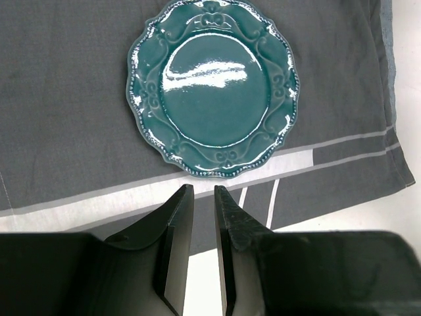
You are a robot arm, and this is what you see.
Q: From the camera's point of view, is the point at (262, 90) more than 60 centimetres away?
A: nope
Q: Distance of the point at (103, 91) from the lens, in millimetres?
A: It's roughly 270 millimetres from the lens.
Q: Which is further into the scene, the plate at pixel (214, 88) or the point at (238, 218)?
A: Looks like the plate at pixel (214, 88).
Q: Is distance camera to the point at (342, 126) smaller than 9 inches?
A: nope
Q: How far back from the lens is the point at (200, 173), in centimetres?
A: Estimated at 29.7 centimetres.
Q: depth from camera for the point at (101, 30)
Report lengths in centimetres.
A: I'd estimate 26.4 centimetres.
